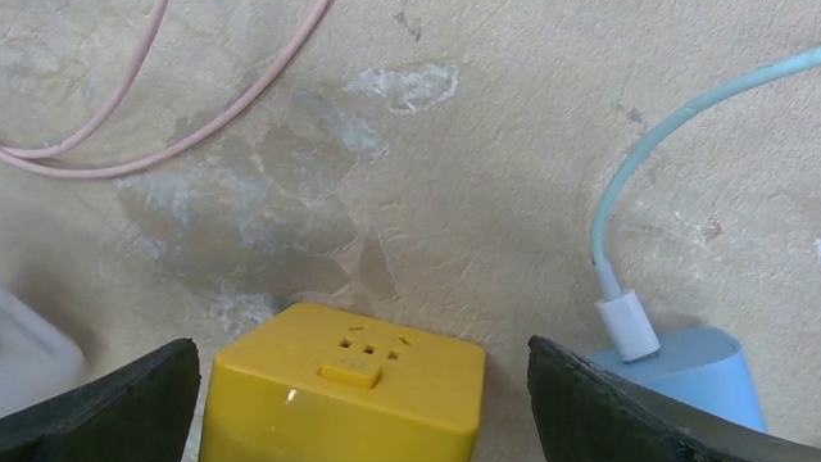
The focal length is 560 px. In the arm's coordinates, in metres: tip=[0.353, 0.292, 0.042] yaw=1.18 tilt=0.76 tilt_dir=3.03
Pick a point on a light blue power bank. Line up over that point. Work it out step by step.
Light blue power bank: pixel (686, 367)
Where the gripper would land: (361, 357)
Offset right in the picture: about 0.079 m
Offset up in the picture: about 0.002 m
Picture right, in the arm's axes = (cos(yaw), sin(yaw)) = (cos(1.18), sin(1.18)) = (0.381, 0.925)
Picture up, in the arm's axes = (-sin(yaw), cos(yaw)) = (-0.925, 0.381)
Move = offset right * picture right + offset up * picture up = 0.079 * (0.381, 0.925) + 0.002 * (-0.925, 0.381) = (0.028, 0.074) m
New position = tip + move = (0.353, 0.292) + (0.028, 0.074) = (0.381, 0.366) m
Length of the move = sqrt(0.028^2 + 0.074^2) = 0.079 m
Already lined up (within 0.02 m)? 0.079 >= 0.02, so no
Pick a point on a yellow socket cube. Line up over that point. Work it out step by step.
Yellow socket cube: pixel (340, 444)
Where the gripper would land: (361, 357)
Offset right in the picture: about 0.006 m (as if seen from straight overhead; perspective puts the point's pixel left of the landing spot)
Offset up in the picture: about -0.008 m
Picture right, in the arm's axes = (cos(yaw), sin(yaw)) = (cos(1.18), sin(1.18)) = (0.381, 0.925)
Picture up, in the arm's axes = (-sin(yaw), cos(yaw)) = (-0.925, 0.381)
Move = offset right * picture right + offset up * picture up = 0.006 * (0.381, 0.925) + (-0.008) * (-0.925, 0.381) = (0.010, 0.003) m
New position = tip + move = (0.353, 0.292) + (0.010, 0.003) = (0.363, 0.295) m
Length of the move = sqrt(0.010^2 + 0.003^2) = 0.010 m
Already lined up (within 0.02 m)? 0.010 < 0.02, so yes
